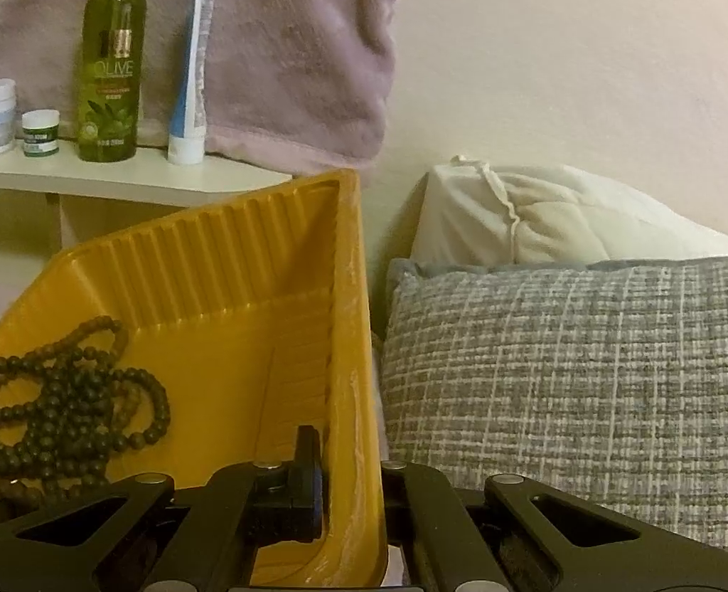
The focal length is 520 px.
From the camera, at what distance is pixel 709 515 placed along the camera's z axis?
0.557ft

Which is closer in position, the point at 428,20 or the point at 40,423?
the point at 40,423

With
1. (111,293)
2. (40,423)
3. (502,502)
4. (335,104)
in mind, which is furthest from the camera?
(335,104)

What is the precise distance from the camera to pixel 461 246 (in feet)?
1.300

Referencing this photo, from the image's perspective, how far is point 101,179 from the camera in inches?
12.83

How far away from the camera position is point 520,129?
1.435 feet

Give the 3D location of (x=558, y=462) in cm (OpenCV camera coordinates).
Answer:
(8.6, 7.2, 22.0)

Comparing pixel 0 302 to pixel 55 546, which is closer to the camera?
pixel 55 546

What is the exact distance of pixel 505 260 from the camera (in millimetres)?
363

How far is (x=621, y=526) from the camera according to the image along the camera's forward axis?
0.066 m

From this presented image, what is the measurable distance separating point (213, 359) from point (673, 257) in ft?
0.965

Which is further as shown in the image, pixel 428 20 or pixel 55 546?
pixel 428 20

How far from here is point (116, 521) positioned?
67 mm

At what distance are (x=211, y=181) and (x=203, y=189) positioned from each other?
0.66 inches

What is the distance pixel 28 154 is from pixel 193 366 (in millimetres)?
227

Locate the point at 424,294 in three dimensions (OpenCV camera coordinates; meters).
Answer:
(0.039, -0.001, 0.344)

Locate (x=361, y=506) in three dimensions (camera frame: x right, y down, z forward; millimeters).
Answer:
(0, 39, 95)

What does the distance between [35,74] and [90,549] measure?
1.382 feet

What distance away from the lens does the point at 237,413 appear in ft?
0.742

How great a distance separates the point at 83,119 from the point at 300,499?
1.136 ft

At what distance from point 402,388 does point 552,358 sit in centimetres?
9.2

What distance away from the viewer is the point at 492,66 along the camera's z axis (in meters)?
0.411

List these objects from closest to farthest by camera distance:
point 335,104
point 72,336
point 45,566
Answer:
1. point 45,566
2. point 72,336
3. point 335,104
